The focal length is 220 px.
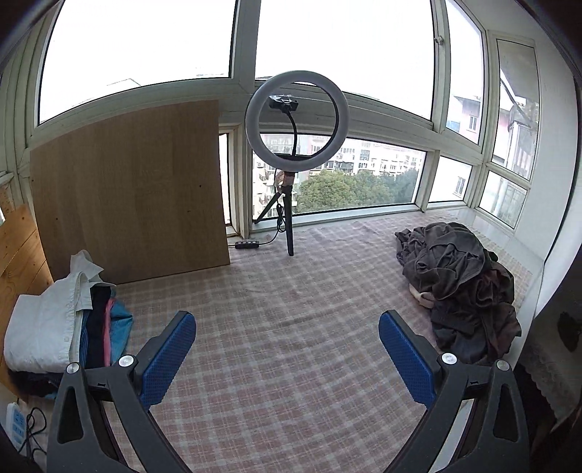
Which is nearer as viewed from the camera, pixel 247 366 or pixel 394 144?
pixel 247 366

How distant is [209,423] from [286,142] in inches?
28.04

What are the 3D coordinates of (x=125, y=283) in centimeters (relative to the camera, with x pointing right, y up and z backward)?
(-43.0, -10.5, -47.4)

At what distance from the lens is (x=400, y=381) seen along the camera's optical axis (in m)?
0.30

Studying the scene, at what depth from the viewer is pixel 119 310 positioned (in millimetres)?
370

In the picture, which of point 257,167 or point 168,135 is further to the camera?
point 257,167

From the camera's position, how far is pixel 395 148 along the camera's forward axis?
845 millimetres

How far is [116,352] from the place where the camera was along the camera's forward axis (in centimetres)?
28.6

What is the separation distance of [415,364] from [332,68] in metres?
0.82

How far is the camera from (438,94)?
72.5 centimetres

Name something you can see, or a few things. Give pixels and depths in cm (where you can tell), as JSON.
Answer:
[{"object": "checked cloth", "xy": [284, 328], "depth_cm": 41.1}, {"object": "tripod", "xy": [295, 146], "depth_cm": 51.7}, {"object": "power strip", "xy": [15, 426]}, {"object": "wooden board", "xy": [135, 197], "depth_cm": 43.3}]

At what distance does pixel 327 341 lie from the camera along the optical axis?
383 mm

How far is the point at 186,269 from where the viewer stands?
1.772 ft

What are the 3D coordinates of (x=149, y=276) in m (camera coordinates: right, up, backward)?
(-0.361, -0.085, -0.501)

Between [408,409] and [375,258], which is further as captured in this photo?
[375,258]

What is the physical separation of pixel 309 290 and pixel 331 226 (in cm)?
34.1

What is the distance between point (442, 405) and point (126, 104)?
25.97 inches

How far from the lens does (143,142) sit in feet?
1.32
